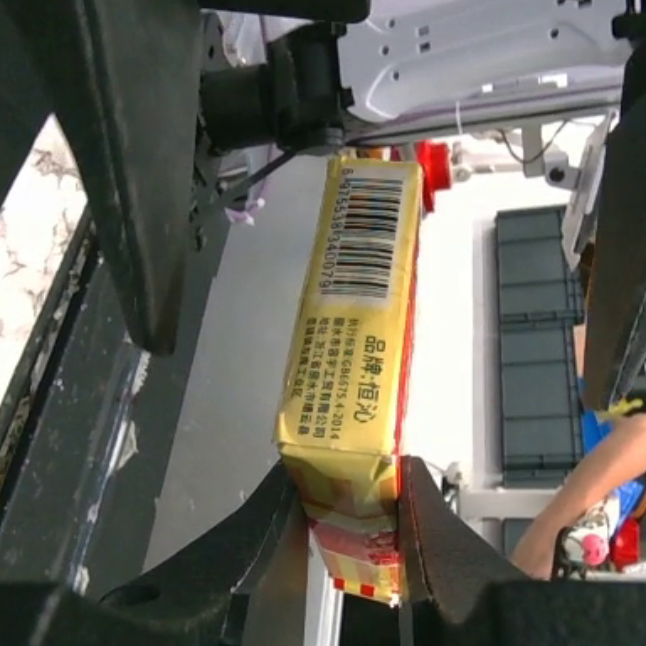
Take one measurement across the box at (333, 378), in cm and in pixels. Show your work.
True size ≈ 2.0 cm
Edge pixels: (287, 376), (406, 383)
Size in the image = √((406 - 287)² + (383 - 376)²) = 119 px
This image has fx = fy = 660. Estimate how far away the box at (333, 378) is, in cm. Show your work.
Depth = focal length · true size / size in the image = 660 · 2.0 / 119 = 11.1 cm
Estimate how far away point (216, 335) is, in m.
0.558
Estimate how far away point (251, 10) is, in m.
0.144
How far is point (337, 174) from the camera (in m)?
0.132
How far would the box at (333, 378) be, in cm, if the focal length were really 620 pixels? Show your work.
Depth = focal length · true size / size in the image = 620 · 2.0 / 119 = 10.4 cm
